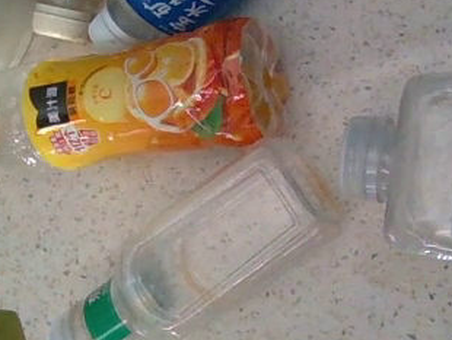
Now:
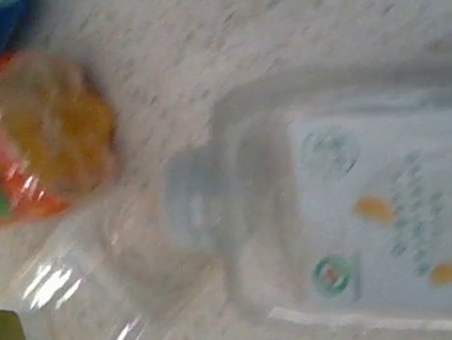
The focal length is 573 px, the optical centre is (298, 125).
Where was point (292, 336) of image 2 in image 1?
[395, 294]
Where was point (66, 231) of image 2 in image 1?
[263, 152]
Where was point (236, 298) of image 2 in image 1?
[393, 226]
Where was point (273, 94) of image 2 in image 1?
out of view
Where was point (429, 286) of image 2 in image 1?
out of view
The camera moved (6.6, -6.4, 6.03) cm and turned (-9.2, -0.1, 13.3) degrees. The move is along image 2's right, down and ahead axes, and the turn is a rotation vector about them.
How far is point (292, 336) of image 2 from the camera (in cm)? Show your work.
Same point in image 1: (395, 294)
Lens distortion: small
With the camera's turn undone = (395, 294) rotated by (9.2, 0.1, -13.3) degrees = (418, 173)
Parallax in y = 173 - 336 = -163 px
Pixels from centre = 173 - 125 = 48 px
Depth = (focal length * move down - pixels from centre * move ahead) / parallax = (573 * (-6.4) - 48 * 6.03) / (-163) = (-3667.2 - 289.44) / (-163) = -3956.64 / (-163) = 24.3 cm
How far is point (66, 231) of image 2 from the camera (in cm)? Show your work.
Same point in image 1: (263, 152)
Lens distortion: small
With the camera's turn undone = (263, 152) rotated by (9.2, 0.1, -13.3) degrees = (260, 68)
Parallax in x = 260 - 66 = 194 px
Pixels from centre = 260 - 298 = -38 px
Depth = (focal length * move right - pixels from centre * move ahead) / parallax = (573 * 6.6 - (-38) * 6.03) / 194 = (3781.8 - (-229.14)) / 194 = 4010.94 / 194 = 20.7 cm
